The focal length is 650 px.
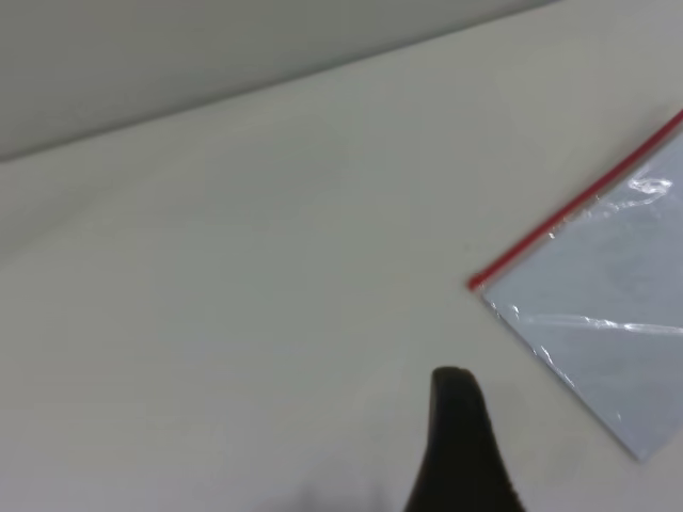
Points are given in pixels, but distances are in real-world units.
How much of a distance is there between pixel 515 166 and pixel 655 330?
0.222 m

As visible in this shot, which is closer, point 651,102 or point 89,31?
point 89,31

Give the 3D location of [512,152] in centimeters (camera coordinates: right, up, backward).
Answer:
(18.2, 12.5, -73.0)

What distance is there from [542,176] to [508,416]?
0.866ft

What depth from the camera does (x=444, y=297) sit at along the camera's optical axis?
67.7 cm

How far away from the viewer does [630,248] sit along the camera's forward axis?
0.686 m

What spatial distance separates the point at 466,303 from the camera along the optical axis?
2.213ft

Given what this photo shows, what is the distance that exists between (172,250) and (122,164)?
120 millimetres

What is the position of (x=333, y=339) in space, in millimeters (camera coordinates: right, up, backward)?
(-16, -78, -664)

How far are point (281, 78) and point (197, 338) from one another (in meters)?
0.316

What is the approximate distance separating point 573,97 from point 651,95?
8.8cm

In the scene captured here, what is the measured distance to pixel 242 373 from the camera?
654mm

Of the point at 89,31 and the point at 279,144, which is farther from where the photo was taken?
the point at 279,144

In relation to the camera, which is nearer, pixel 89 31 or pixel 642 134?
pixel 89 31

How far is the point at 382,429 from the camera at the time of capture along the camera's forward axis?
63.5 cm

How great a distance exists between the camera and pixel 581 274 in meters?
0.678

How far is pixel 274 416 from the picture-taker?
64.0 centimetres

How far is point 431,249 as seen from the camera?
694 mm

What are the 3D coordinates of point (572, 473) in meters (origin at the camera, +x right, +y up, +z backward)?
(0.210, -0.197, -0.621)

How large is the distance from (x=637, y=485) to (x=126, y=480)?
1.569ft

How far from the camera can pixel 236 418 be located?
2.098ft
